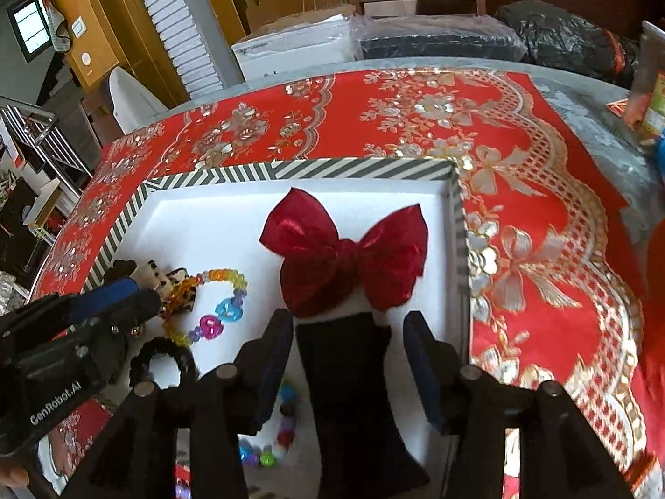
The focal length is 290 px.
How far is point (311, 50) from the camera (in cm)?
47.0
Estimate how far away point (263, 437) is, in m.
0.139
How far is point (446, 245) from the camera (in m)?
0.189
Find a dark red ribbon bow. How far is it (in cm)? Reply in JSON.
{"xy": [323, 268], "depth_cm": 17.5}
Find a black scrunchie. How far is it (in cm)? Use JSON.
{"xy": [157, 346], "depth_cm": 17.8}
